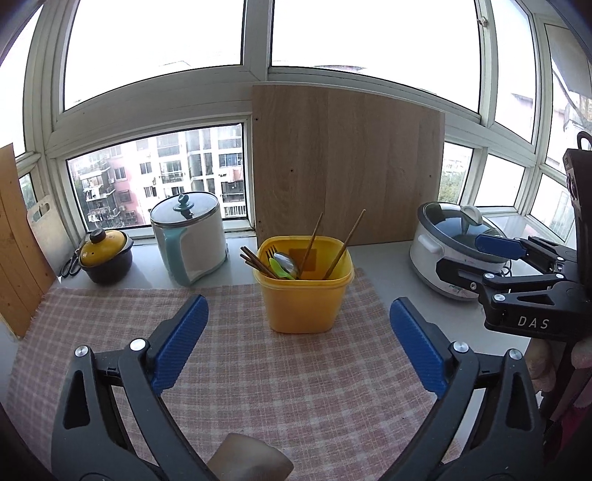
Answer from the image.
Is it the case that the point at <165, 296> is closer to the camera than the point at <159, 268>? Yes
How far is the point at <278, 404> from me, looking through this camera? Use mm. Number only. 261
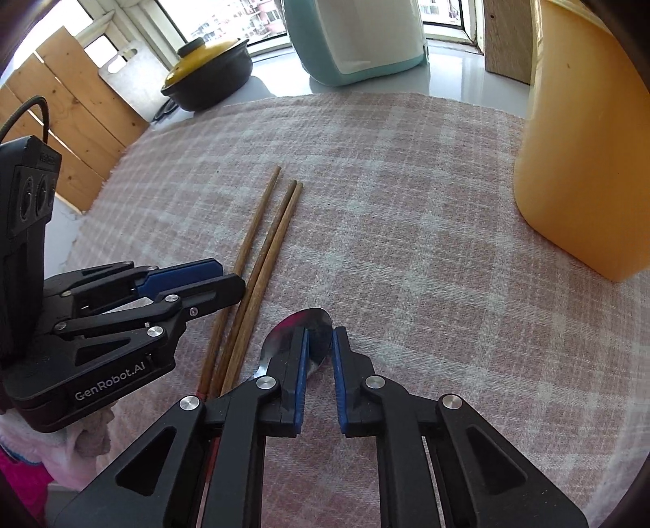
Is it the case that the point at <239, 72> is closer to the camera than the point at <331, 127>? No
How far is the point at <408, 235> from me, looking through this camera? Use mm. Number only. 136
